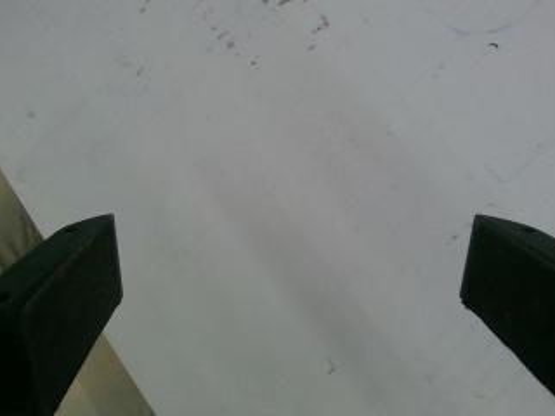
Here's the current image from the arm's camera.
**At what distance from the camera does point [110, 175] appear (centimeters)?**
Close to 24.8 cm.

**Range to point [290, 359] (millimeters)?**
Point [290, 359] sits about 222 mm away.

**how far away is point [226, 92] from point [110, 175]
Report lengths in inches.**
My estimate is 3.8 in.

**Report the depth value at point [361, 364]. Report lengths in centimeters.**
Looks like 22.0 cm.

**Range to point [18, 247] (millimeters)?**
It's about 425 mm away.

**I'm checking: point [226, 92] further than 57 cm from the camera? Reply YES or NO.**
NO

